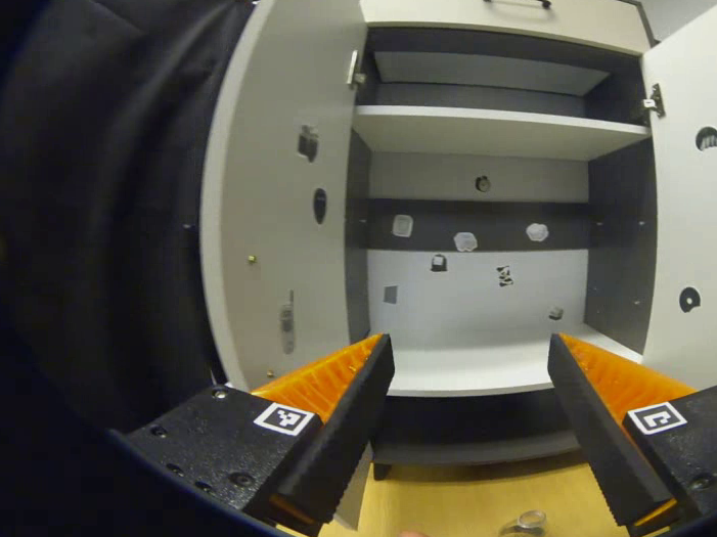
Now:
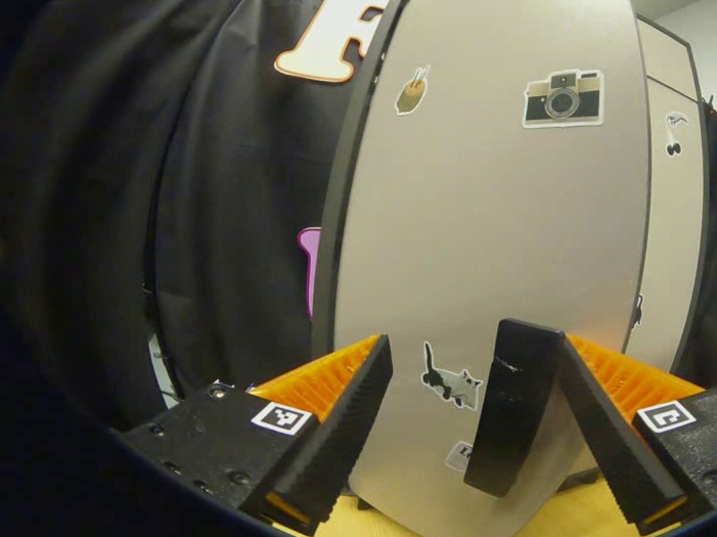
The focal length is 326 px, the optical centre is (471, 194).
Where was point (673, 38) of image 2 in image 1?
[624, 1]
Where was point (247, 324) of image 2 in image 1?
hidden
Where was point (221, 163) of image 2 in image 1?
hidden
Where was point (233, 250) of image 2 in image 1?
hidden
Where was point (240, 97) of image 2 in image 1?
hidden
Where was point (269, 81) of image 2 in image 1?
hidden
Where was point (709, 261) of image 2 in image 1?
out of view
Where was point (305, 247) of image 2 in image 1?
hidden
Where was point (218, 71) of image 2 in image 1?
hidden
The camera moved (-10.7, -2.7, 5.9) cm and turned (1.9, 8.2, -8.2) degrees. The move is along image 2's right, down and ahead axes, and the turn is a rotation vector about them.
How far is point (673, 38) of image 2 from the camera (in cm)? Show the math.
In image 1: (624, 1)
Lens distortion: too large to triangulate
Estimated depth ≈ 47.5 cm
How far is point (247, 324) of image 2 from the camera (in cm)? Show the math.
In image 1: hidden, so can't triangulate
Estimated depth ≈ 53.9 cm
